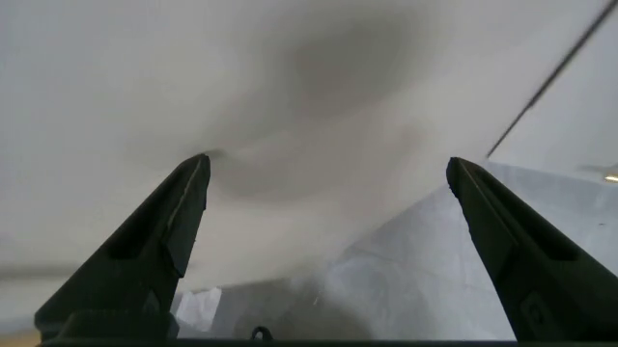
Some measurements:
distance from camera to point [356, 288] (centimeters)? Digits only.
67.4
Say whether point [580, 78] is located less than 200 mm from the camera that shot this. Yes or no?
No.
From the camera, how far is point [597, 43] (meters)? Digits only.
0.275
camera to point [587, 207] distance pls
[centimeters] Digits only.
59.6
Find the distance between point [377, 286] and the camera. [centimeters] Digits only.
66.3
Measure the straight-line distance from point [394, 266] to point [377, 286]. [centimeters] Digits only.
5.6
